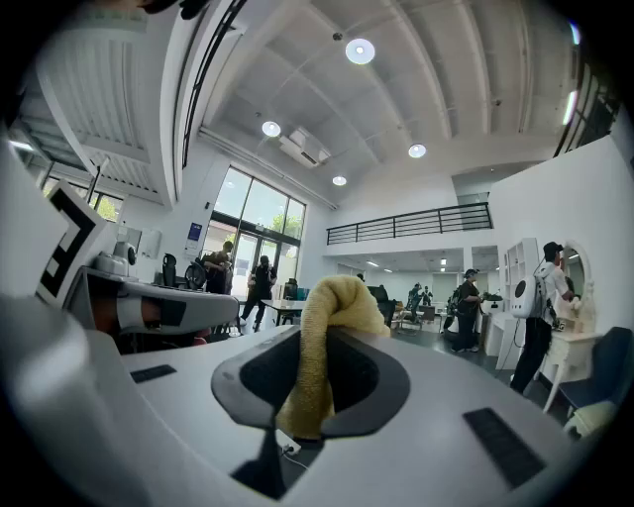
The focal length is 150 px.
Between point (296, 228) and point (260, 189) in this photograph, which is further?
point (296, 228)

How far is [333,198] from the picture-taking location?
6752 mm

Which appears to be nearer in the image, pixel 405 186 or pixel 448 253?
pixel 448 253

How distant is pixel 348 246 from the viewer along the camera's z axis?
5.828 meters

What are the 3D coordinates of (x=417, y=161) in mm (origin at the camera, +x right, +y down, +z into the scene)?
(3671, -3261, 4362)

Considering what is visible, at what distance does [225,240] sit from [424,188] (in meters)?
6.640

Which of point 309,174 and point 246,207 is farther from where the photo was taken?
point 309,174

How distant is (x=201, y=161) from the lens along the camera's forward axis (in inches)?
128.46

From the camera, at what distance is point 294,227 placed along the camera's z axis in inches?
233.66

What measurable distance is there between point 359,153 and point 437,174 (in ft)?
9.424

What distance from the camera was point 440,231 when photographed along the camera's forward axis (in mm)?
3663

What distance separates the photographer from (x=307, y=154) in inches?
158.25

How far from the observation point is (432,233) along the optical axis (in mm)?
3771

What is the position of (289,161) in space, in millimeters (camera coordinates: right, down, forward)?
(-1015, -3356, 5077)

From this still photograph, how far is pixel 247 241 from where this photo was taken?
15.173 ft

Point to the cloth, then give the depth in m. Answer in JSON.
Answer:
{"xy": [332, 307], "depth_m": 0.101}

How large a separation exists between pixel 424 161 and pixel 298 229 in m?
5.469

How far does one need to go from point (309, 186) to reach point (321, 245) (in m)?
2.517
